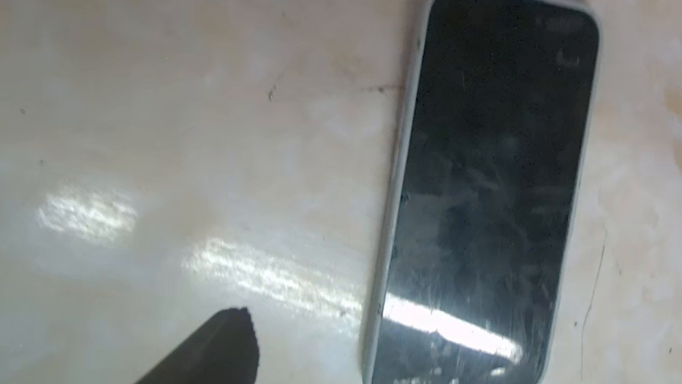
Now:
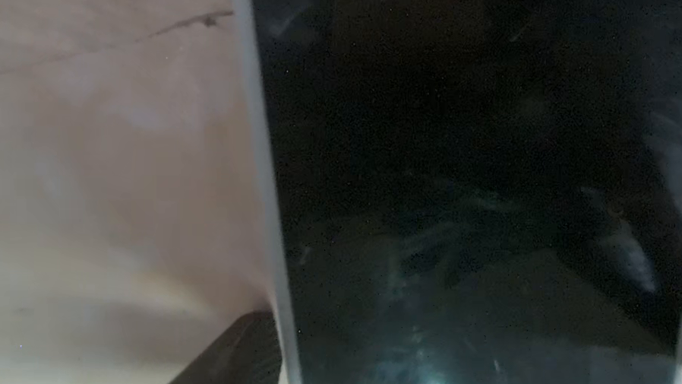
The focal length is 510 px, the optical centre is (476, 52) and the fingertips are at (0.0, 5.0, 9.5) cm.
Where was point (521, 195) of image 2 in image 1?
[501, 181]
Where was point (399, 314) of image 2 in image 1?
[438, 242]
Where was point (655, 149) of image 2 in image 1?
[556, 167]
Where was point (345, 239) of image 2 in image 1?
[425, 195]
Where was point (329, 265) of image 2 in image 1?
[418, 201]
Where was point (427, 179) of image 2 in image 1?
[466, 168]
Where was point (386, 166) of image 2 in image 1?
[450, 160]
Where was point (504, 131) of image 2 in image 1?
[498, 150]
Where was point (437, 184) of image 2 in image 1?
[469, 171]
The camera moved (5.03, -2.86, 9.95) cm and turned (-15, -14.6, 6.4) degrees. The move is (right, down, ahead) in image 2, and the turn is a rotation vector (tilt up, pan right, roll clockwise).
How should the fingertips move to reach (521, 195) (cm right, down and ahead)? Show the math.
In image 1: (501, 181)
Lens distortion: small
With the camera's turn undone = (501, 181) rotated by (15, 14.6, -6.4) degrees = (641, 36)
Shift in y = 36 − 195 = -159 px
Pixels from centre = 36 − 52 = -16 px
Depth = (focal length × move down − pixels from centre × move ahead) / shift = (510 × (-2.86) − (-16) × 9.95) / (-159) = (-1458.6 − (-159.2)) / (-159) = -1299.4 / (-159) = 8.2 cm
Right of the camera ≈ 0.7 cm
Down from the camera ≈ 2.1 cm
Offset = (right, down, depth) − fingertips = (0.7, 2.1, 8.2) − (0.0, 5.0, 9.5) = (0.7, -2.9, -1.3) cm
Is that point where the fingertips would close? no
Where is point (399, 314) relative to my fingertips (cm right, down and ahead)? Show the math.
In image 1: (438, 242)
Lens distortion: small
With the camera's turn undone = (438, 242) rotated by (15, 14.6, -6.4) degrees = (581, 98)
Shift in y = 98 − 314 = -216 px
Pixels from centre = 98 − 52 = 46 px
Depth = (focal length × move down − pixels from centre × move ahead) / shift = (510 × (-2.86) − 46 × 9.95) / (-216) = (-1458.6 − 457.7) / (-216) = -1916.3 / (-216) = 8.9 cm
Right of the camera ≈ -1.4 cm
Down from the camera ≈ 4.3 cm
Offset = (right, down, depth) − fingertips = (-1.4, 4.3, 8.9) − (0.0, 5.0, 9.5) = (-1.4, -0.7, -0.6) cm
Is that point where the fingertips would close? yes
